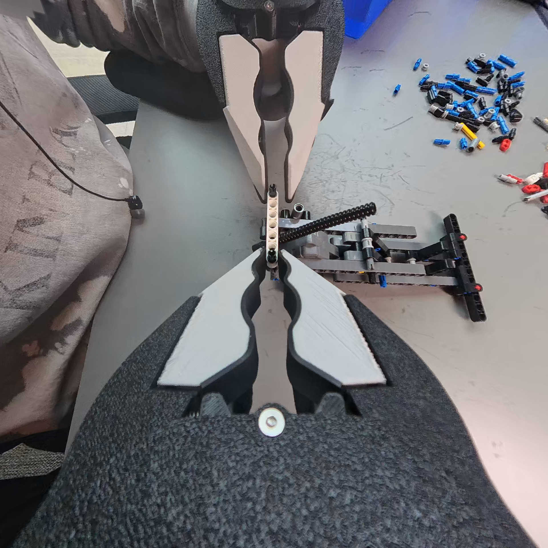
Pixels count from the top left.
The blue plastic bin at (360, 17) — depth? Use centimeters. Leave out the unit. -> 29.8
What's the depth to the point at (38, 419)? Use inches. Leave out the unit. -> 7.1
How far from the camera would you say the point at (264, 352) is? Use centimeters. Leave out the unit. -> 19.1
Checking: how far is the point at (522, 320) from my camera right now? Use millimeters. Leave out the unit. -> 203
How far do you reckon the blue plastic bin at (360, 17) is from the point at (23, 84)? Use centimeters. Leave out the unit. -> 37.6
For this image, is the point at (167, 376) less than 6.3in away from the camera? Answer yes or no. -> yes
